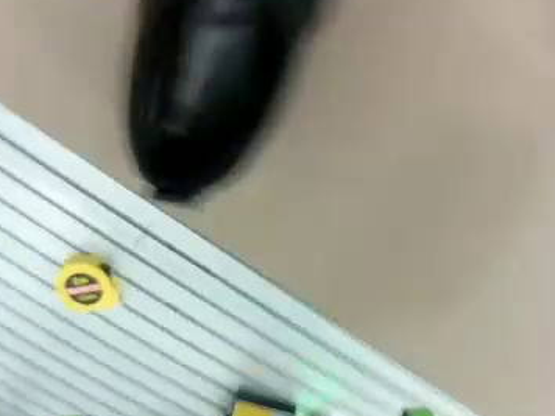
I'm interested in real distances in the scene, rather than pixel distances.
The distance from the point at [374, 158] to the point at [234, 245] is 10.9 centimeters.
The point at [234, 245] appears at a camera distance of 37.7 centimeters.
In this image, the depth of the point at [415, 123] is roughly 33.7 centimeters.
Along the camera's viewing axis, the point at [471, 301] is 39.8 centimeters out.
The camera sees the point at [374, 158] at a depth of 34.7 centimeters.
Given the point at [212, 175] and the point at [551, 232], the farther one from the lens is the point at [551, 232].
